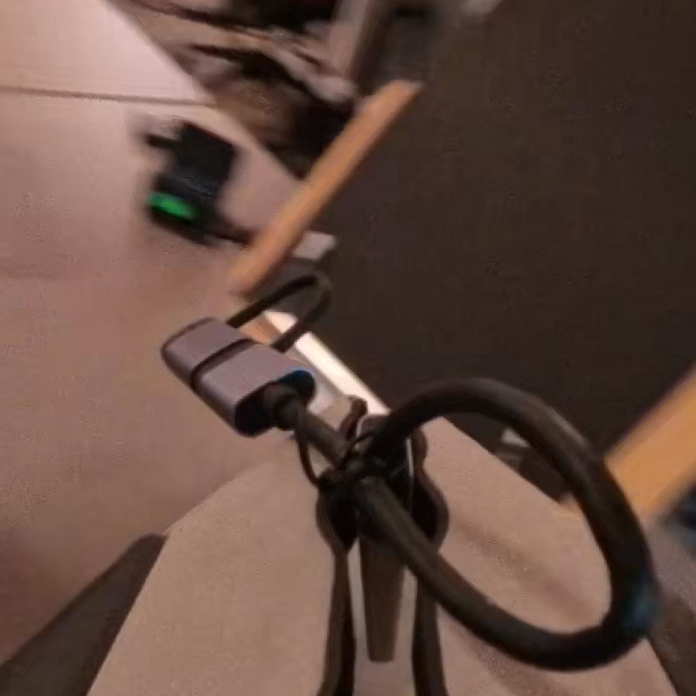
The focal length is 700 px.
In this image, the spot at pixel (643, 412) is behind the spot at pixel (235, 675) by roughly 37.0 cm.
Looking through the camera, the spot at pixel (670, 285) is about 45.5 cm away.
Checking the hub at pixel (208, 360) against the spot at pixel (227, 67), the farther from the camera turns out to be the spot at pixel (227, 67).
